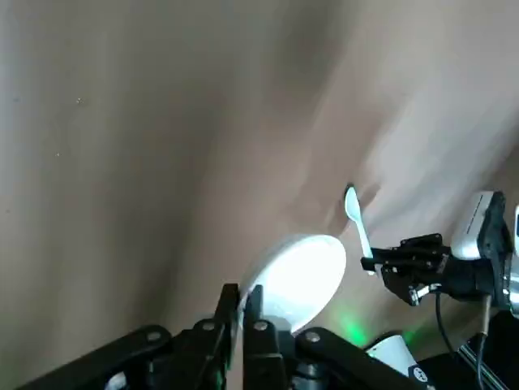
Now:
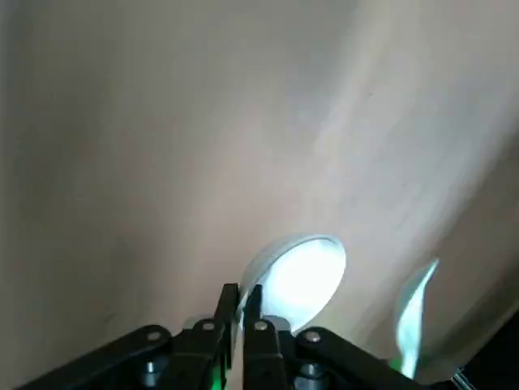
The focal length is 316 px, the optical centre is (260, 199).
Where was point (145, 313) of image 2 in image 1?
[204, 284]
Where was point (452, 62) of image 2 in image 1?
[478, 64]
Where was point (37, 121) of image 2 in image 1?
[141, 126]
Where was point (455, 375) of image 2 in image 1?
[461, 347]
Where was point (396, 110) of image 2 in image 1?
[425, 108]
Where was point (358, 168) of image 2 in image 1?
[389, 159]
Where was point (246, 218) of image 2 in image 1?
[293, 203]
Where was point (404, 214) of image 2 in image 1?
[426, 198]
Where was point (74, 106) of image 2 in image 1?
[169, 113]
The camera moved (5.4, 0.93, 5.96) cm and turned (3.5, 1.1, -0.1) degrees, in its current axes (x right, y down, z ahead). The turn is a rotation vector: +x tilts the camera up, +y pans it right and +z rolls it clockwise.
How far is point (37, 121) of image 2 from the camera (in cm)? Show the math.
Same point in image 1: (141, 126)
Lens distortion: small
Without the rotation = (141, 126) rotated by (-3.5, -1.1, 0.1) degrees = (136, 145)
Parallax in x = 136 − 37 = 99 px
Pixels from centre = 136 − 260 = -124 px
Depth = (focal length × move right − pixels from centre × move ahead) / parallax = (316 × 5.4 − (-124) × 5.96) / 99 = (1706.4 − (-739.04)) / 99 = 2445.44 / 99 = 24.7 cm
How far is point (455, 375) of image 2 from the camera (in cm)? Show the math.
Same point in image 1: (461, 347)
Lens distortion: small
Without the rotation = (461, 347) rotated by (-3.5, -1.1, 0.1) degrees = (458, 370)
Parallax in y = 370 − 375 = -5 px, too small to triangulate
Depth ≈ 123.9 cm
